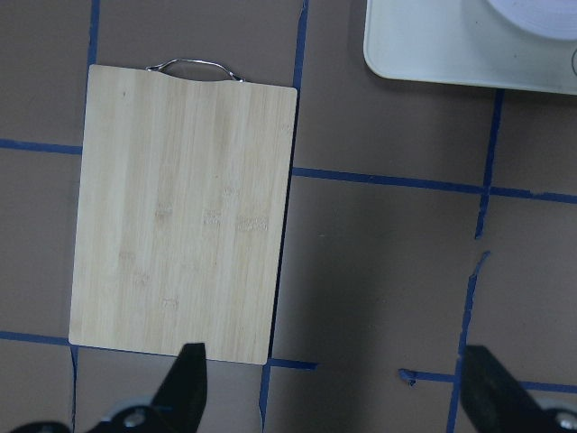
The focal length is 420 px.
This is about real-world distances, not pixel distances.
* **direct distance point x=339, y=268–point x=467, y=124:** 22.9 cm
* **depth reading for point x=517, y=87:** 48.8 cm
* **the board located at x=185, y=207 / point x=284, y=219 distance:** 12.0 cm
* **tray pixel:** x=451, y=54
